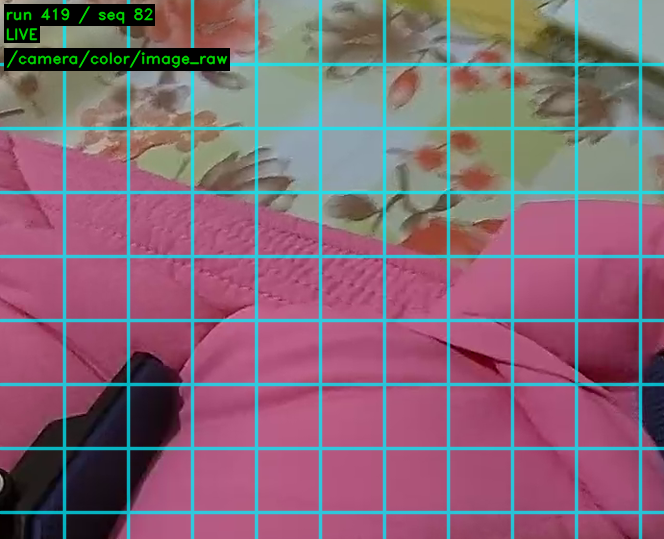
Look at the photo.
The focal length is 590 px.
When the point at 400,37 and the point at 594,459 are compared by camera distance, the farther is the point at 400,37.
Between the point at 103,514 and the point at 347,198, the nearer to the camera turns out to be the point at 103,514.
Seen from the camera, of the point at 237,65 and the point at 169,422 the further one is the point at 237,65.
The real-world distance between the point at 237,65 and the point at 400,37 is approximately 95 mm.
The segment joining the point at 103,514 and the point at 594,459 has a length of 82 mm.
